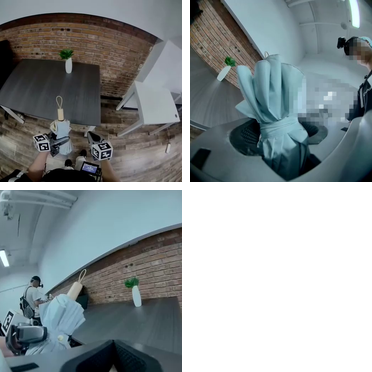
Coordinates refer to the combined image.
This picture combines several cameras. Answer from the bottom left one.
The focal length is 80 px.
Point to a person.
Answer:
(34,292)

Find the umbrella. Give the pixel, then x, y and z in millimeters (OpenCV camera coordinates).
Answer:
(62, 317), at (-69, 80, 188)

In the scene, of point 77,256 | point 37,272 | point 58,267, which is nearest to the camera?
point 77,256

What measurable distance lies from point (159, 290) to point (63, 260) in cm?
193.8

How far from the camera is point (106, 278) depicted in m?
1.26

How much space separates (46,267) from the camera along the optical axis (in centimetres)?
311.2

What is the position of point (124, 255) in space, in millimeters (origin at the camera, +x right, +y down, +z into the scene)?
(403, -323, 997)

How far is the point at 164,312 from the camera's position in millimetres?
396

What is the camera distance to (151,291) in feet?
2.52

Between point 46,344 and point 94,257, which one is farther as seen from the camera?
point 94,257

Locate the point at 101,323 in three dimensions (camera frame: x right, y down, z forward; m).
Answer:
(0.072, 0.337, 0.621)

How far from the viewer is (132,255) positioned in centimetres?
92.4

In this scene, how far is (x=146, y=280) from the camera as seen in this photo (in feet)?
2.67

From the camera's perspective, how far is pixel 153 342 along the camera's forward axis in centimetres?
22.4

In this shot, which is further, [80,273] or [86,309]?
[80,273]

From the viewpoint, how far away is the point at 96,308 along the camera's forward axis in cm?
115.6

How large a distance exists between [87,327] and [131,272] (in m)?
0.78

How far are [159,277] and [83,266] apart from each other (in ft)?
3.75

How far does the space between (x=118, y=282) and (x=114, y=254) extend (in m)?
0.38
